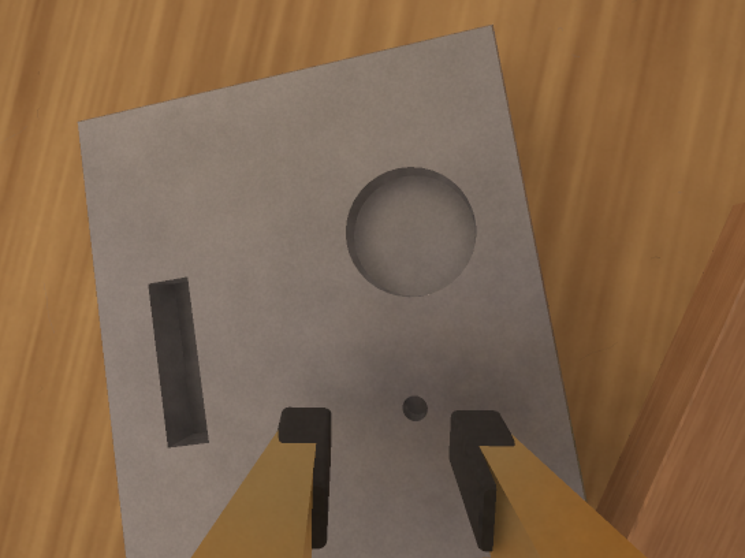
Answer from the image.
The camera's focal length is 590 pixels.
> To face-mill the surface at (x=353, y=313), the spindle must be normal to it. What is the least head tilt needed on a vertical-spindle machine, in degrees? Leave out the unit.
0
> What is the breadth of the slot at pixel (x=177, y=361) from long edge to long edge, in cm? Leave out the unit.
1.2
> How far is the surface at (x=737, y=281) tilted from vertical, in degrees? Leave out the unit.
1
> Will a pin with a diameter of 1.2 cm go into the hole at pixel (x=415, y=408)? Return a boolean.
false
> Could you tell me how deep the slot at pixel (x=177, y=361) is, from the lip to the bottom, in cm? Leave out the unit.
1.5
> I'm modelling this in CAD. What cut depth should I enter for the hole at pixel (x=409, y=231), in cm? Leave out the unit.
1.2
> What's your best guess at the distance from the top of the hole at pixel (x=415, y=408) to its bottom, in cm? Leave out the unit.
0.8
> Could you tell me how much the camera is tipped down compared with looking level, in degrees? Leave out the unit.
81
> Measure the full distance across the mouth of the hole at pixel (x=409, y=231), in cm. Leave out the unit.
3.2
